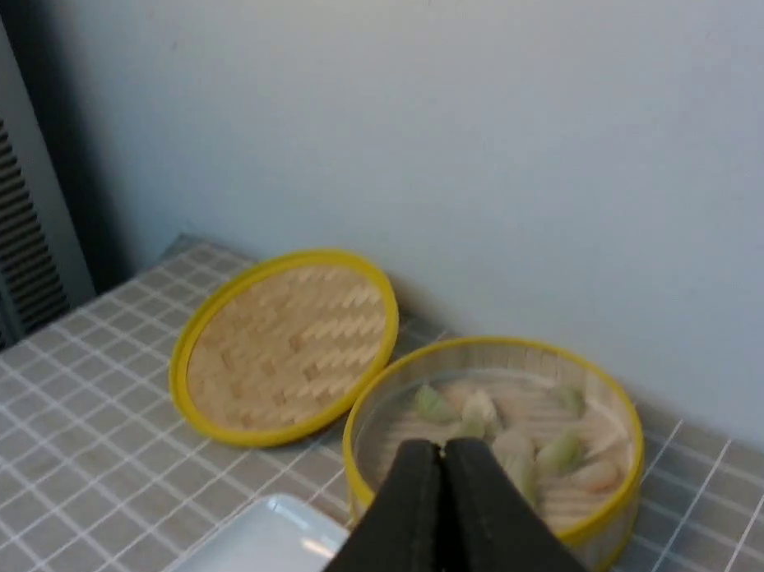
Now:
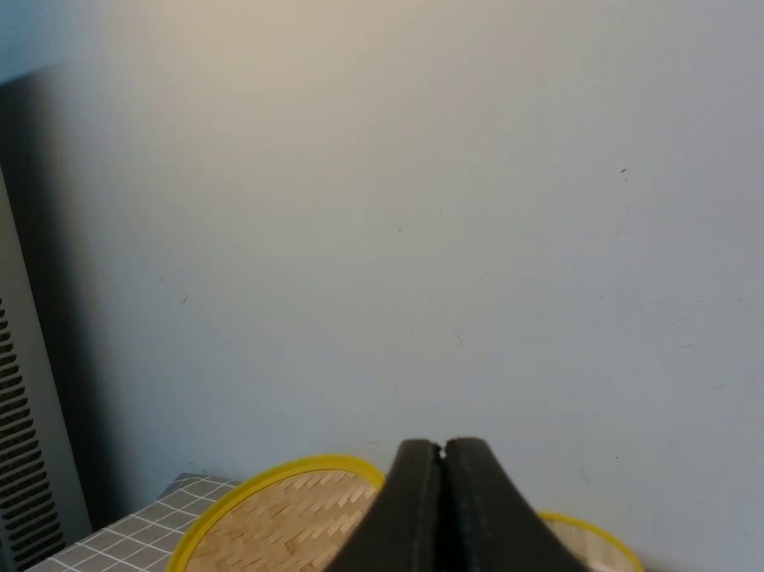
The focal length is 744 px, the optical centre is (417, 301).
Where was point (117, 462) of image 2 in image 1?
[112, 213]
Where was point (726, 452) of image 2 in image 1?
[748, 313]
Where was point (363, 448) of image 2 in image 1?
[368, 245]
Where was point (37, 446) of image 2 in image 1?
[28, 198]
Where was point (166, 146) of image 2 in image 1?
out of view
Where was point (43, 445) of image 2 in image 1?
[35, 197]
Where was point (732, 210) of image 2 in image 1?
out of view
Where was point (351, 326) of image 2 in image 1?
[363, 121]
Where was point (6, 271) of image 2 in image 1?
out of view
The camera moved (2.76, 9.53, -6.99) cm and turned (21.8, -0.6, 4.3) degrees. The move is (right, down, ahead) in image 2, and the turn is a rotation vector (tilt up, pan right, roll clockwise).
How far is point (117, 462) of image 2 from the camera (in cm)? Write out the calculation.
In image 1: (112, 213)
Lens distortion: small
With the camera's turn undone = (112, 213) rotated by (-21.8, 0.6, -4.3) degrees = (116, 525)
Parallax in y = 525 − 462 = 63 px
Pixels from centre = 525 − 301 = 224 px
Depth = (focal length × move down − pixels from centre × move ahead) / parallax = (744 × 9.53 − 224 × (-6.99)) / 63 = (7090.32 − (-1565.76)) / 63 = 8656.08 / 63 = 137.4 cm
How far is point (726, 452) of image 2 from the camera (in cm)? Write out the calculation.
In image 1: (748, 313)
Lens distortion: small
With the camera's turn undone = (748, 313) rotated by (-21.8, 0.6, -4.3) degrees = (795, 584)
Parallax in y = 584 − 452 = 132 px
Pixels from centre = 584 − 301 = 283 px
Depth = (focal length × move down − pixels from centre × move ahead) / parallax = (744 × 9.53 − 283 × (-6.99)) / 132 = (7090.32 − (-1978.17)) / 132 = 9068.49 / 132 = 68.7 cm
